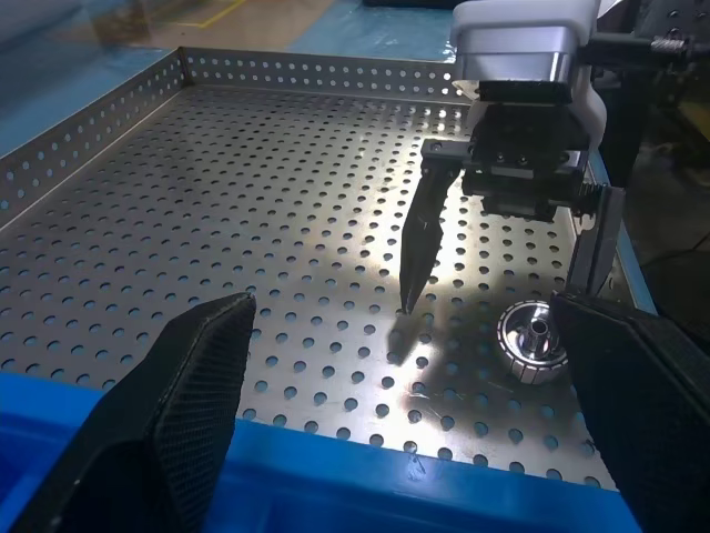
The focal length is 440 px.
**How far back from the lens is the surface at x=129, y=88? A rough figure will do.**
0.43 m

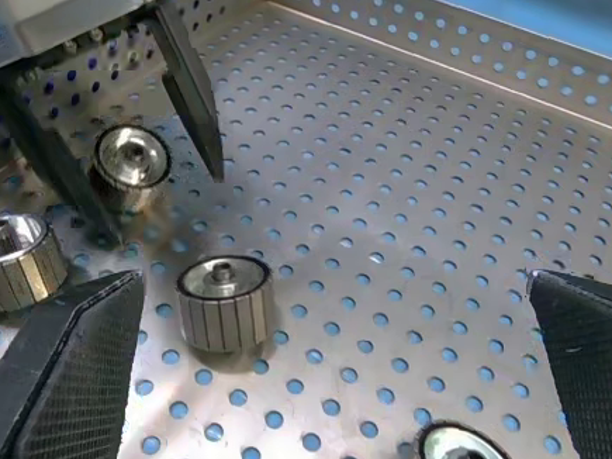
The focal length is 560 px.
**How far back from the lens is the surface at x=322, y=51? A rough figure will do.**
0.39 m

